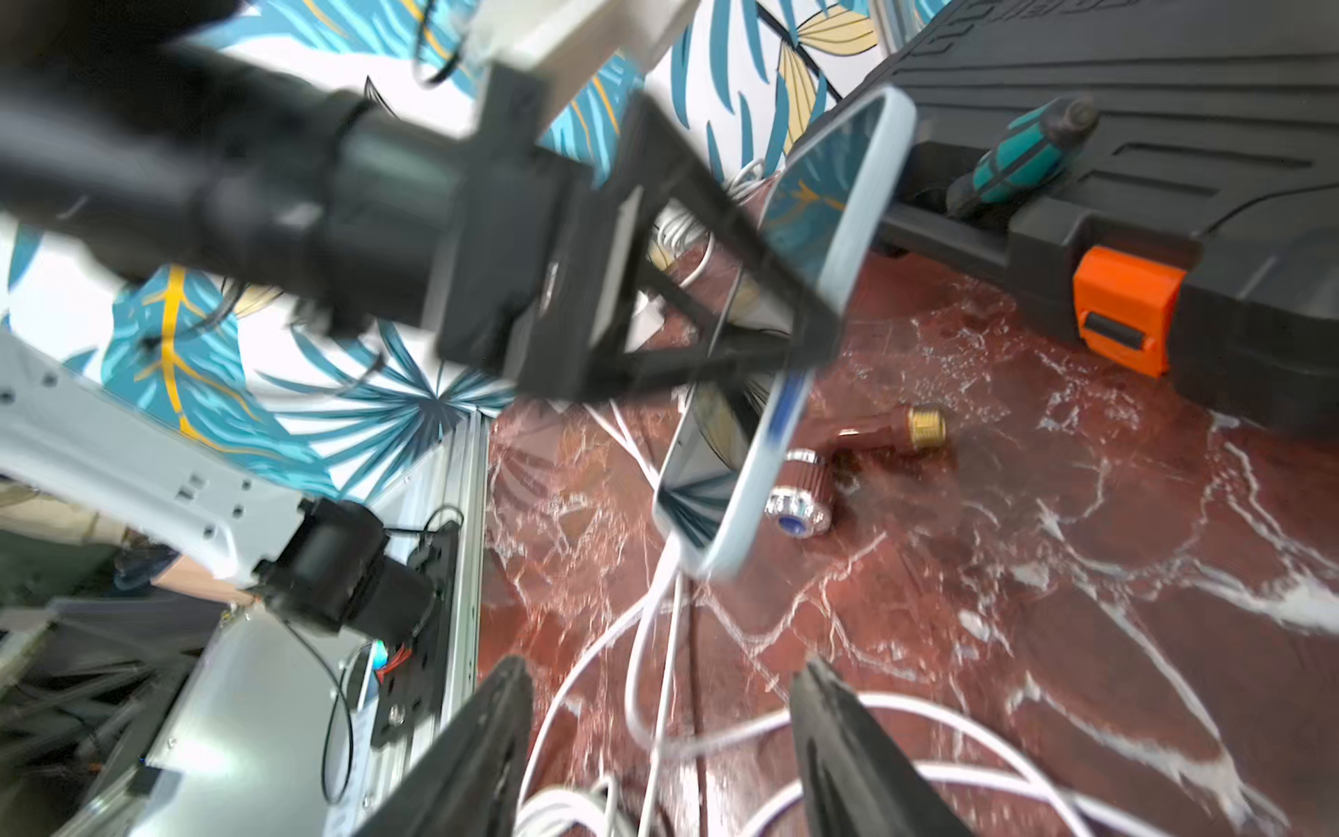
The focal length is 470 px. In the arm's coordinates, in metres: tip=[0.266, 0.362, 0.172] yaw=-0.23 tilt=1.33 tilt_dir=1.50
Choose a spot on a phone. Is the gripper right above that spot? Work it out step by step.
Phone: at (708, 510)
Spot straight below the gripper: (874, 820)
Error right in the picture ≈ 0.000 m
Error up in the picture ≈ 0.057 m
Picture right, in the arm's axes = (cos(yaw), sin(yaw)) = (cos(-0.23), sin(-0.23)) = (0.974, -0.228)
Picture up, in the arm's axes = (-sin(yaw), cos(yaw)) = (0.228, 0.974)
Move = error right × picture right + error up × picture up = 0.000 × (0.974, -0.228) + 0.057 × (0.228, 0.974) = (0.013, 0.056) m
New position = tip + move = (0.266, 0.362) + (0.013, 0.056) = (0.279, 0.418) m
Distance to move = √(0.013² + 0.056²) = 0.057 m
Lined up (within 0.02 m)? 0.057 ≥ 0.02, so no
